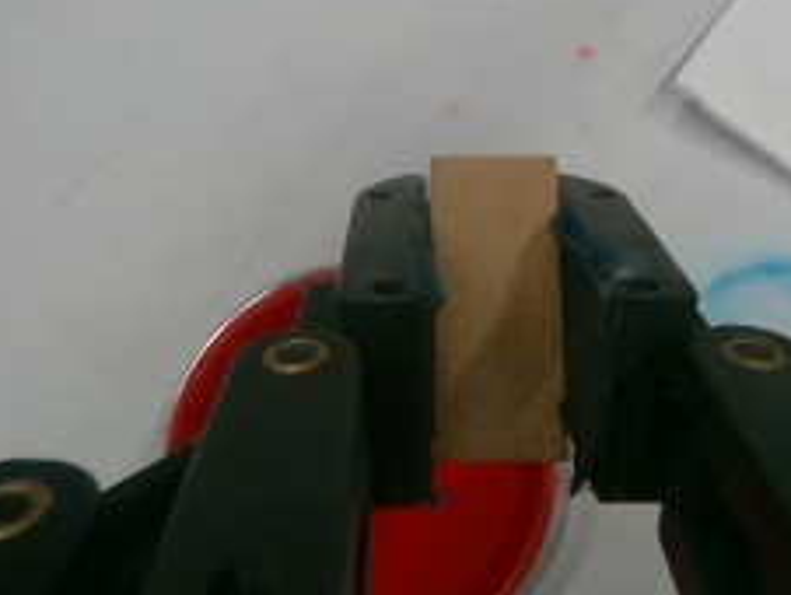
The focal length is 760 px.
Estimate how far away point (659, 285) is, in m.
0.08
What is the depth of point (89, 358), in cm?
16.9
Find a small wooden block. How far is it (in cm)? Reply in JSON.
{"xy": [491, 194], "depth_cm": 9.9}
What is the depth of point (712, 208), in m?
0.17
